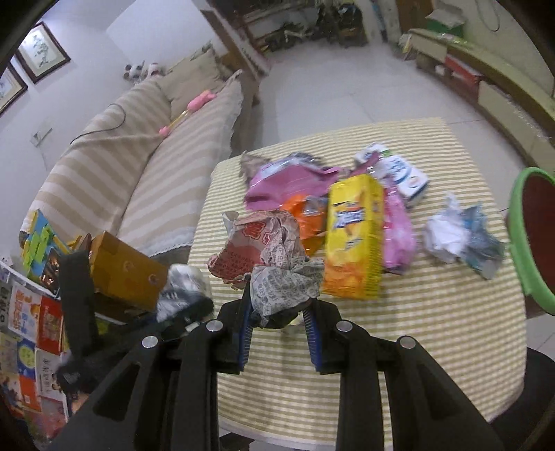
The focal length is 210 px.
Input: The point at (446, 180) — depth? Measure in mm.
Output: Depth: 249 mm.
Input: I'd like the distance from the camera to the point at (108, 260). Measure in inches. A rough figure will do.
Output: Looks like 12 in.
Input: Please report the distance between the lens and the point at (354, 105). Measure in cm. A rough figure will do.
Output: The camera is 116 cm from the point at (354, 105).
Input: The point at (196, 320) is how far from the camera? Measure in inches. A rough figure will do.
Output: I'd estimate 7 in.
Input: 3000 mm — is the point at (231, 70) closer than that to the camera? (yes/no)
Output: Yes.
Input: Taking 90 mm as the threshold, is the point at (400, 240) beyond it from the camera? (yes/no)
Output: Yes.
